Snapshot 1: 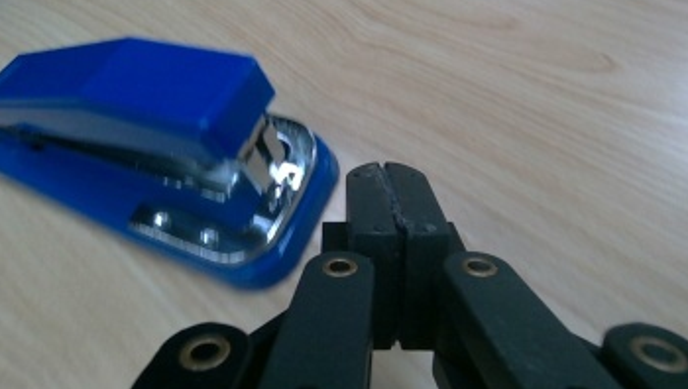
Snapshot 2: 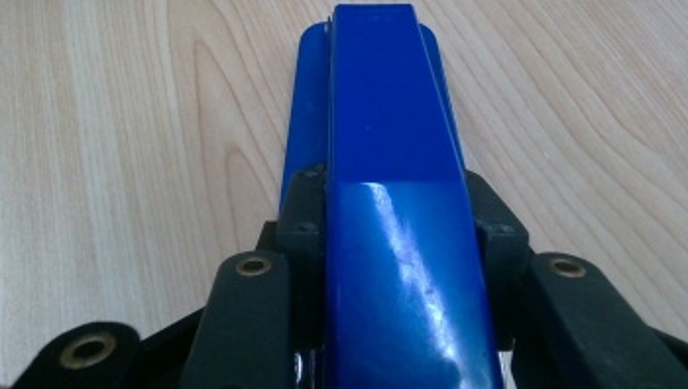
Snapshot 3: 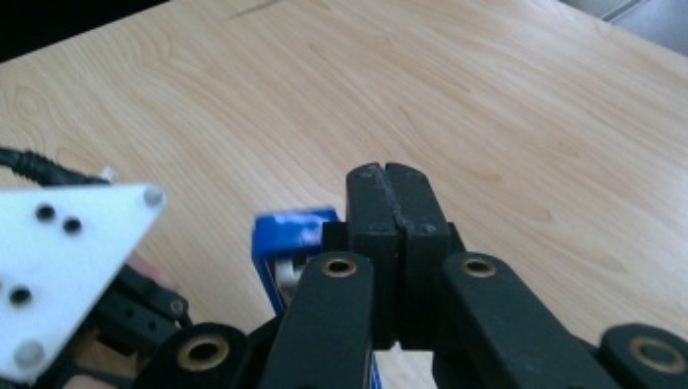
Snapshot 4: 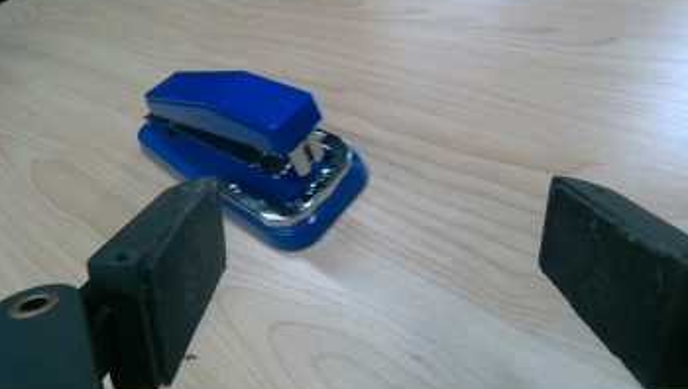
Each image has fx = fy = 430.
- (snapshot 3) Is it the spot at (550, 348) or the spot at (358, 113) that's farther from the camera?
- the spot at (358, 113)
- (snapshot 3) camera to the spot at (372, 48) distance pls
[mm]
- approx. 391 mm
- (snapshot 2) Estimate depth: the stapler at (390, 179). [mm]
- approx. 80 mm
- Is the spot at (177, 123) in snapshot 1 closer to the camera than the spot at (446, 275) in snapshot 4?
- yes
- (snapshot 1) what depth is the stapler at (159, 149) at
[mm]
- approx. 114 mm
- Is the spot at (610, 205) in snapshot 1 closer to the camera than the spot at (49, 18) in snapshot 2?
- yes
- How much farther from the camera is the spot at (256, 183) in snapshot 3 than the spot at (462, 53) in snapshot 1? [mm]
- 124 mm
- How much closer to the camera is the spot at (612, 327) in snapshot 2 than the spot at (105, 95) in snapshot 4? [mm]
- 240 mm
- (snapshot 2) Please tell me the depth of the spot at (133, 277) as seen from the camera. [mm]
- approx. 123 mm
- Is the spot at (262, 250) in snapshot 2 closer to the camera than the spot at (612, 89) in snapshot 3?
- yes
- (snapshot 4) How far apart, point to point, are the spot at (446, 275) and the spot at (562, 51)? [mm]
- approx. 154 mm
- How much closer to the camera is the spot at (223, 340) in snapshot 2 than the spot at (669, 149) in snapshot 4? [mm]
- 121 mm
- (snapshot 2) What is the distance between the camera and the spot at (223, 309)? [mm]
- approx. 62 mm
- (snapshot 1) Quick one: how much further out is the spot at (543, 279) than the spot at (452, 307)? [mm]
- approx. 56 mm
